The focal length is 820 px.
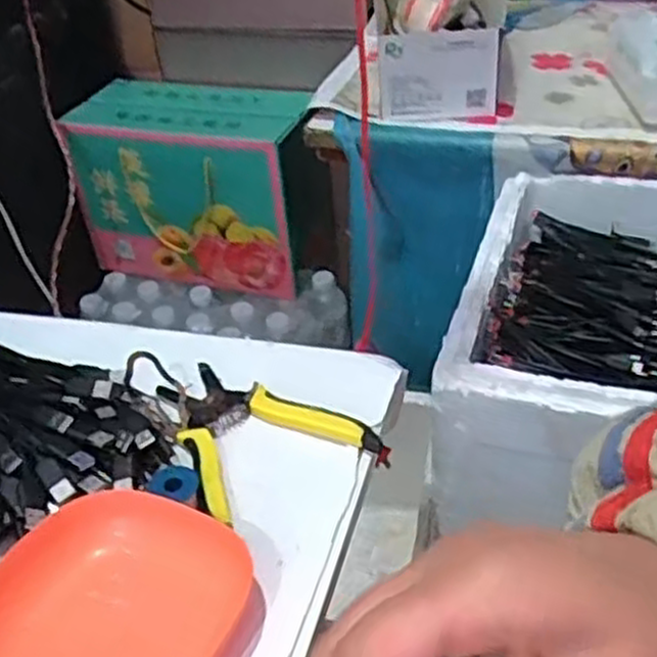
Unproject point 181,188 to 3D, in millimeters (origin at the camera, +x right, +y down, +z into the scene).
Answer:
(-192, -182, 1076)

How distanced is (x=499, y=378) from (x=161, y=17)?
2.541ft

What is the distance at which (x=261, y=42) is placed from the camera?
110.3 cm

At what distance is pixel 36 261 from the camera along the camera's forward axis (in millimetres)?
1015

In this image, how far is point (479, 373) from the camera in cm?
59.3

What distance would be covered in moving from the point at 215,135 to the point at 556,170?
42.8 centimetres

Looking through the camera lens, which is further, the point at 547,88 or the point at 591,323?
the point at 547,88

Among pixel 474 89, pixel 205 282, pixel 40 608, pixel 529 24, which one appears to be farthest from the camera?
pixel 205 282

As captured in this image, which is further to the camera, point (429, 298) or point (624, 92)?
point (429, 298)

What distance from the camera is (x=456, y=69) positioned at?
0.813 metres

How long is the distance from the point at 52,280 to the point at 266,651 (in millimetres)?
729

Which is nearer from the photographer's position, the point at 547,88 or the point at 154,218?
the point at 547,88

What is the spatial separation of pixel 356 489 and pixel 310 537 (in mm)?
45

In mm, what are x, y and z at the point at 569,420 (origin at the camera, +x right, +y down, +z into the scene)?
(170, 65, 568)

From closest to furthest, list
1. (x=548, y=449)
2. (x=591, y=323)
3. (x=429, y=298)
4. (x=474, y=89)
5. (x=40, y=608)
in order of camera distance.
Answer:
1. (x=40, y=608)
2. (x=548, y=449)
3. (x=591, y=323)
4. (x=474, y=89)
5. (x=429, y=298)

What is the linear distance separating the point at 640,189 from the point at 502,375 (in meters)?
0.316

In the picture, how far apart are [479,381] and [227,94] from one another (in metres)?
0.682

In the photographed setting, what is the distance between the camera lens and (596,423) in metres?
0.562

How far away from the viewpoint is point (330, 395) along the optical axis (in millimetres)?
559

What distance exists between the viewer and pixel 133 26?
3.736 feet

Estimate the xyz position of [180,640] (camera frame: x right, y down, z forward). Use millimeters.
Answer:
(-77, 161, 417)

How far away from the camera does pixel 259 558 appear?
1.523 feet

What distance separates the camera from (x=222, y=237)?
1.107m
